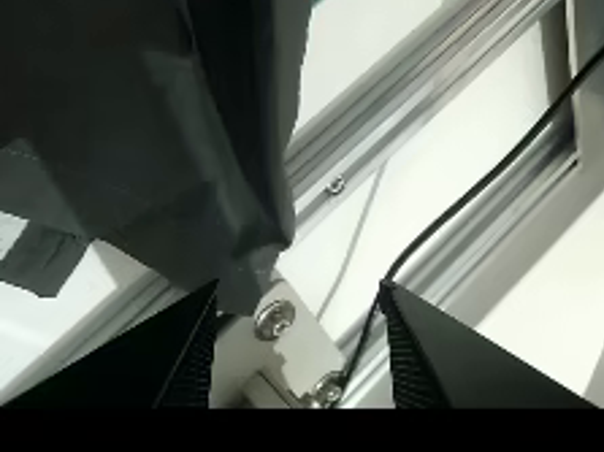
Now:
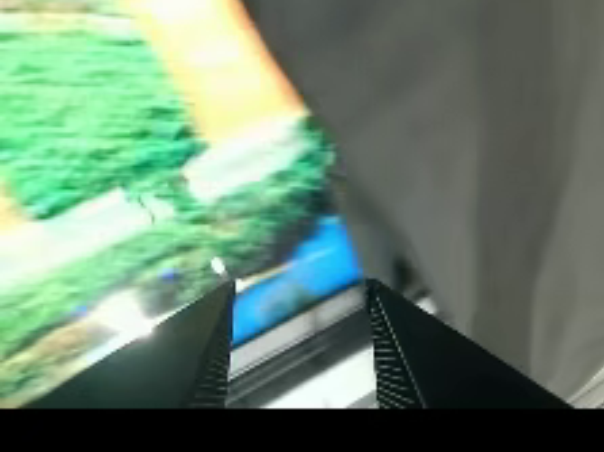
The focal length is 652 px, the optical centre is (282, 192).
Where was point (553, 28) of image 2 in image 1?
out of view
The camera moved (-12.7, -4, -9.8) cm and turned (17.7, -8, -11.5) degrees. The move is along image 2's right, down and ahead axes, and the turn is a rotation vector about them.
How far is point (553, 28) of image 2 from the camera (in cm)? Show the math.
Match in image 1: out of view, so can't triangulate
Depth ≈ 27.1 cm
